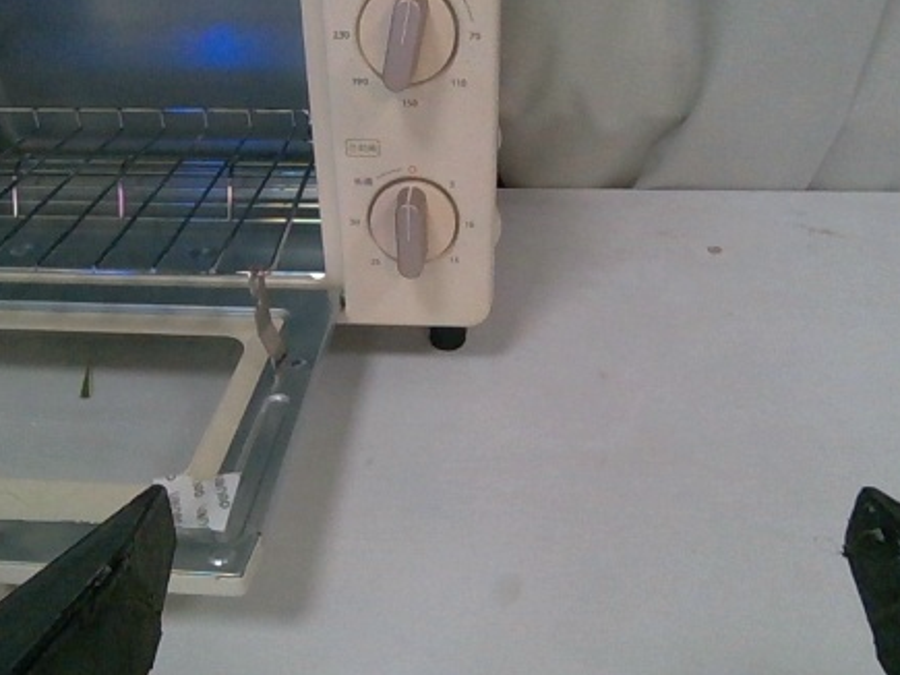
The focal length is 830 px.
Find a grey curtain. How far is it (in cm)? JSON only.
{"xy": [758, 3], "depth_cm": 47.1}
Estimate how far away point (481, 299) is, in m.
0.351
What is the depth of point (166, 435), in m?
0.341
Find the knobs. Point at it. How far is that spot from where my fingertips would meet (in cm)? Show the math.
Where the fingertips would meet: pixel (491, 507), depth ≈ 10.0 cm
Knobs: pixel (410, 226), depth ≈ 31.5 cm
Ahead = object depth - fingertip depth = 31.5 - 10.0 = 21.5 cm
Right of the fingertips ≈ -1.4 cm
Down from the fingertips ≈ -5.9 cm
Distance = √(ahead² + right² + down²) = √(21.5² + (-1.4)² + (-5.9)²) = 22.3 cm
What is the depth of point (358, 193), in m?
0.327
